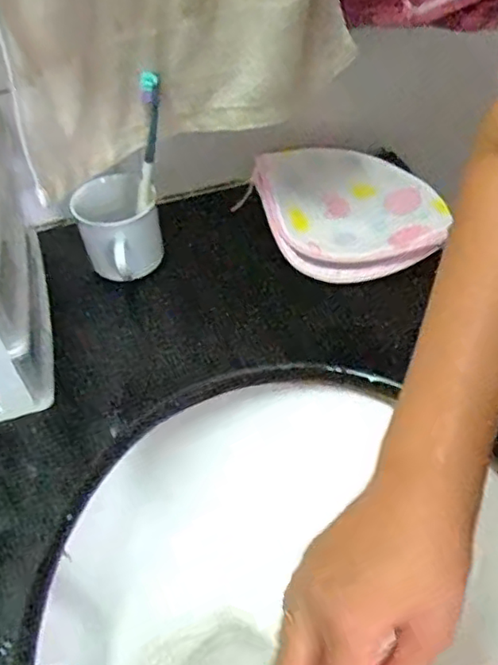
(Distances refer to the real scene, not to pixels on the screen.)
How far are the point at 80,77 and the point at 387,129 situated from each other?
43.7 centimetres

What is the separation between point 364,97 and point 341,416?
15.16 inches

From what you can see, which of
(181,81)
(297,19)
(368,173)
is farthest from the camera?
(368,173)

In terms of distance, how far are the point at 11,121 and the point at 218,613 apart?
1.608 ft

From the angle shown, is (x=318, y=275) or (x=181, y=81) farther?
(x=318, y=275)

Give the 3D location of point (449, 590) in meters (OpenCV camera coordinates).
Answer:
(0.092, 0.118, 0.290)

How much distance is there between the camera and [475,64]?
0.743 metres

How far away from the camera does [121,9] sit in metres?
0.436

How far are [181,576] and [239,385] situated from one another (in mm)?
174

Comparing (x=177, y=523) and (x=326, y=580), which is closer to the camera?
(x=326, y=580)

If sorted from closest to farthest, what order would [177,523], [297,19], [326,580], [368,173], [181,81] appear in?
[326,580]
[297,19]
[181,81]
[177,523]
[368,173]

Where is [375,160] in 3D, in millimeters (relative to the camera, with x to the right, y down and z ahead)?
(139, -188, 674)

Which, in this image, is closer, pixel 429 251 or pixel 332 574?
pixel 332 574

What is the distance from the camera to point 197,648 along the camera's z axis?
0.515m

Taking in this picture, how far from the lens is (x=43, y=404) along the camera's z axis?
1.654 ft

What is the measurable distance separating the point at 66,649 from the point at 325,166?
0.504 metres

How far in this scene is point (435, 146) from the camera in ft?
2.608

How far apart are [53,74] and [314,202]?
0.283 m

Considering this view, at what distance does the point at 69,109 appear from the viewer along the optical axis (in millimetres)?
452

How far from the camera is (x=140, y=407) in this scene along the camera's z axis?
1.711 ft

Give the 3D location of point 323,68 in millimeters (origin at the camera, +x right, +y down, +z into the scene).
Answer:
(60, -210, 488)

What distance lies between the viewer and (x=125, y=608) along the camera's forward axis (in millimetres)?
528

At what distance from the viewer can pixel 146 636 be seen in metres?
0.522
